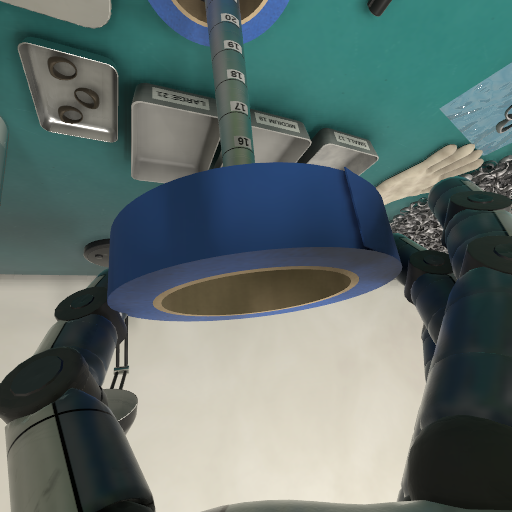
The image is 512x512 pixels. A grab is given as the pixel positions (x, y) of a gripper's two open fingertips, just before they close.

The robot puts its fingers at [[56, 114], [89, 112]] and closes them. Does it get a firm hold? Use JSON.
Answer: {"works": true}

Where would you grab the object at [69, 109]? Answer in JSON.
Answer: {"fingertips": [[54, 110], [88, 112]]}

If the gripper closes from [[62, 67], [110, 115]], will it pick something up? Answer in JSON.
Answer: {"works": false, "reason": "blocked"}

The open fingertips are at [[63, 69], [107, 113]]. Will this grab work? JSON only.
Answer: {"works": false, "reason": "blocked"}

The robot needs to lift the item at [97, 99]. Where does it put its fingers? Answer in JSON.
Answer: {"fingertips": [[61, 86], [111, 102]]}

